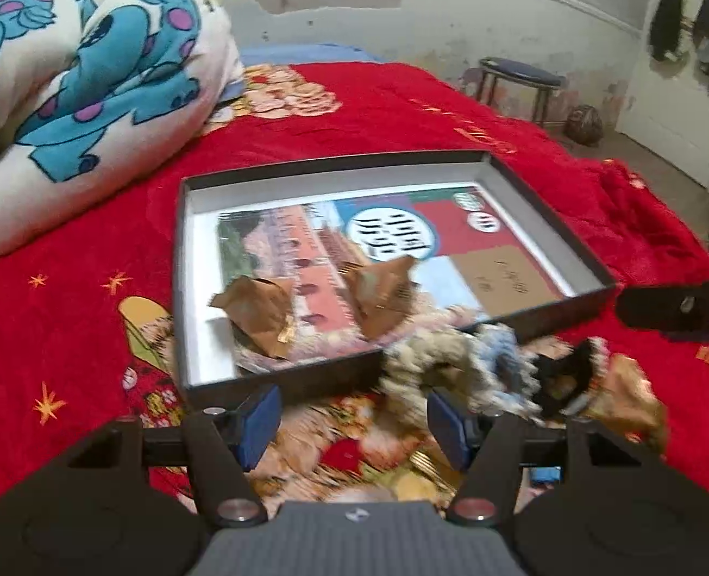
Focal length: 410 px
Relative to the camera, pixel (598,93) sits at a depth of 204.0 centimetres.
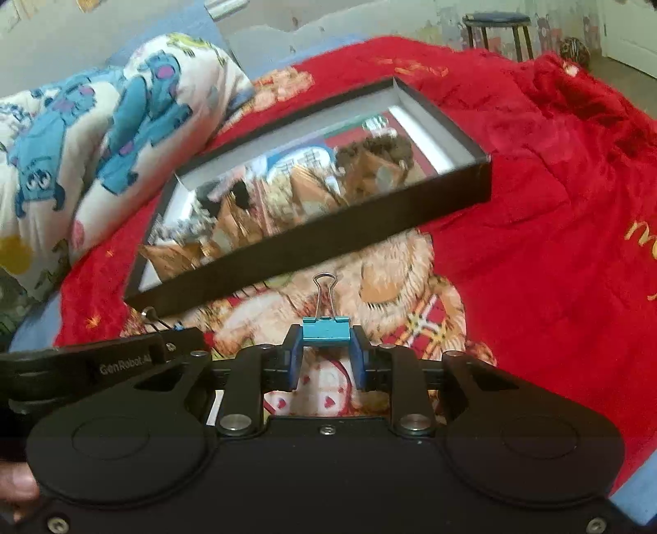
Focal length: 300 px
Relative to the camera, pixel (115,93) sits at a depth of 43.7 centimetres.
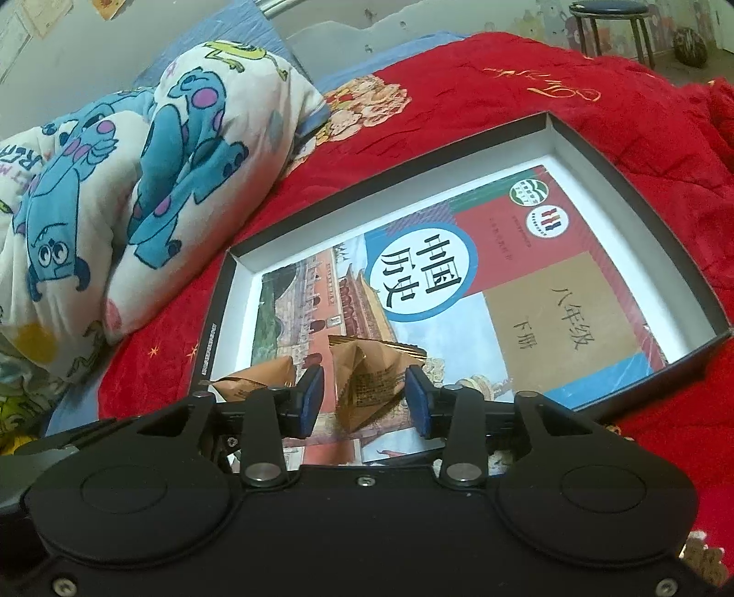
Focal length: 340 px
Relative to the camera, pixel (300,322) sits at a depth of 25.7 centimetres.
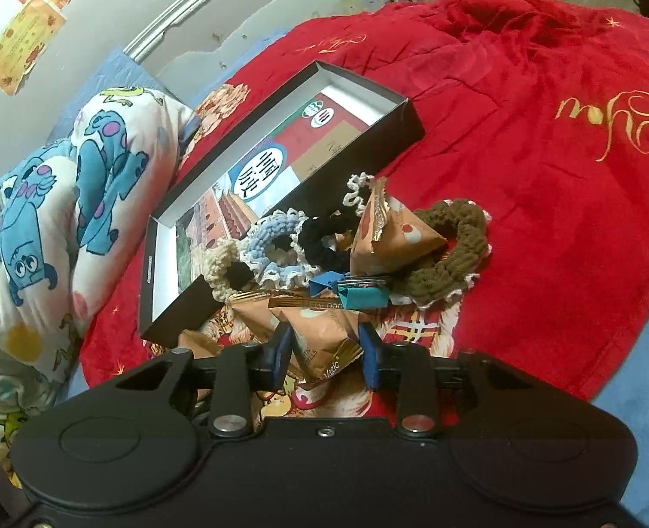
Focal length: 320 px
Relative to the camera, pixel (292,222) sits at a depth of 22.8 centimetres.
